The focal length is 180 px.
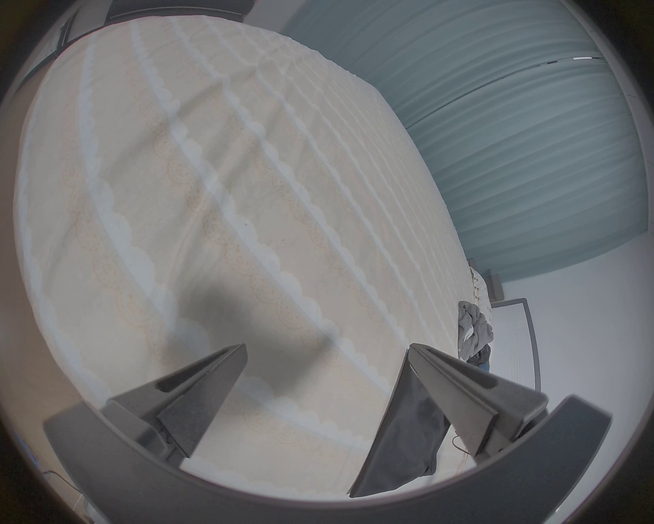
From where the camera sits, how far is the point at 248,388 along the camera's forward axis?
100 mm

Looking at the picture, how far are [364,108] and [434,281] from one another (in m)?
0.550

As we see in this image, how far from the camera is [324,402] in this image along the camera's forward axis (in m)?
0.134

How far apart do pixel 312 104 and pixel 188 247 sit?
0.301 m

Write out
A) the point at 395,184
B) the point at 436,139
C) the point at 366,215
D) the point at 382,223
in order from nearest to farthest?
the point at 366,215 → the point at 382,223 → the point at 395,184 → the point at 436,139

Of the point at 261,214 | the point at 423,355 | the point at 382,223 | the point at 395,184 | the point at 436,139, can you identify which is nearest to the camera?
the point at 423,355

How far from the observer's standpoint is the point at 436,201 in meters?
0.759

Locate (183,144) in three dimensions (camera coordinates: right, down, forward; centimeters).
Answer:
(-11.6, -9.6, 10.2)

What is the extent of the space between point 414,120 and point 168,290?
5.318ft

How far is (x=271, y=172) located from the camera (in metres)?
0.157

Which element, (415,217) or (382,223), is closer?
(382,223)

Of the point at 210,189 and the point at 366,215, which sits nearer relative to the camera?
the point at 210,189

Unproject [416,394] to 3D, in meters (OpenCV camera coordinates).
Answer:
(0.133, 0.193, 0.204)

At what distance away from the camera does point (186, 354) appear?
0.269ft

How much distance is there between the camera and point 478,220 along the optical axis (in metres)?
1.197

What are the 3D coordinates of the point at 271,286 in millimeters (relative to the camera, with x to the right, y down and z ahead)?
(-42, 19, 133)

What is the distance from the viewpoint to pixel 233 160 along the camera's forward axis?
0.432ft

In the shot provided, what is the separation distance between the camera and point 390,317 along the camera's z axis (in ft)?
0.760

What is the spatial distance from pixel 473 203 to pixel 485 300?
2.547 ft

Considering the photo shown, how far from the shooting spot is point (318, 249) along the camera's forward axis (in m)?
0.174

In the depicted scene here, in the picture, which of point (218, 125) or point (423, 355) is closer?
point (423, 355)

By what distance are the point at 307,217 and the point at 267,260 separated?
64 mm

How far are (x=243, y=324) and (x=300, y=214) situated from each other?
0.368ft
